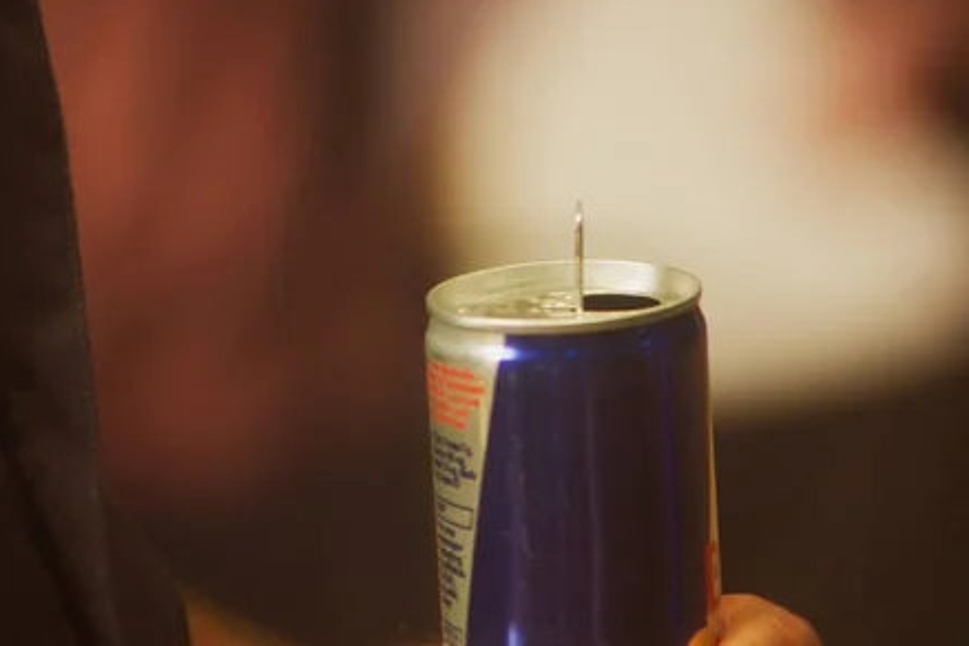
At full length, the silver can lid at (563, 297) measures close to 55 millimetres.
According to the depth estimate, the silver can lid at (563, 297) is 427 millimetres from the camera.
